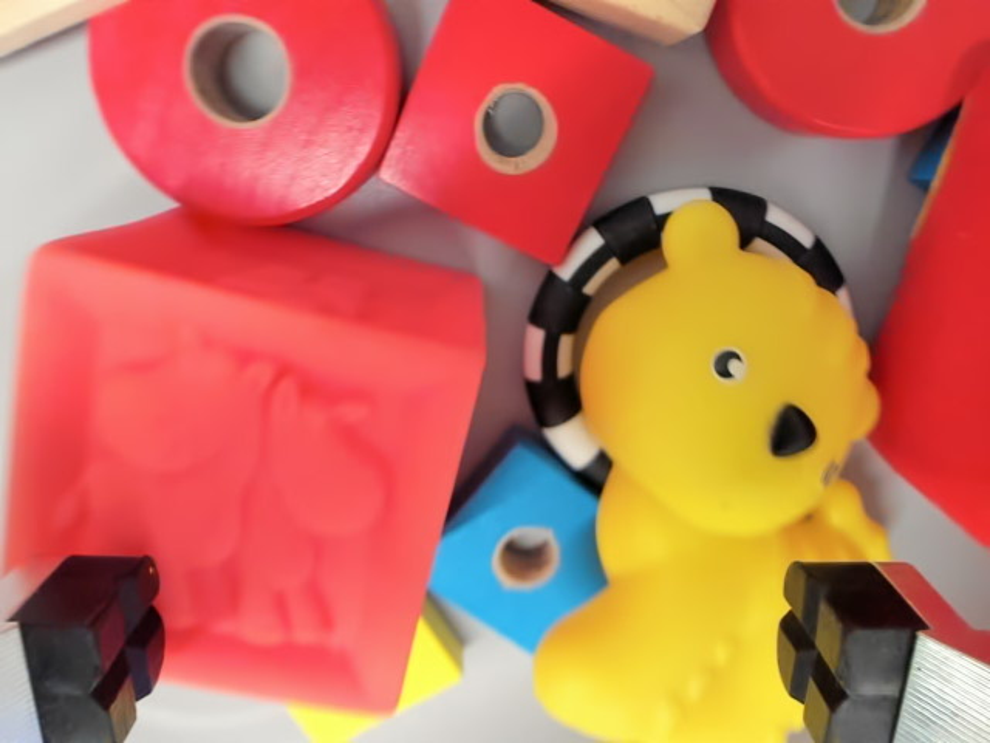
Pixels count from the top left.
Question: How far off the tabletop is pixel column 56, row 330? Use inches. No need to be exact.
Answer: 2

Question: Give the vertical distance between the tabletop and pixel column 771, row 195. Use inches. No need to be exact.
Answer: 0

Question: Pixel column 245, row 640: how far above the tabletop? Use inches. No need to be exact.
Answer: 2

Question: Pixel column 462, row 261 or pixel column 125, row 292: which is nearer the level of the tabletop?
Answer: pixel column 462, row 261

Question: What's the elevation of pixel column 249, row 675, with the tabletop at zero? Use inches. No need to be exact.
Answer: 2

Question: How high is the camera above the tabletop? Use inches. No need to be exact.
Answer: 6

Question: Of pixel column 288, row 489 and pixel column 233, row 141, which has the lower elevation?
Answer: pixel column 233, row 141

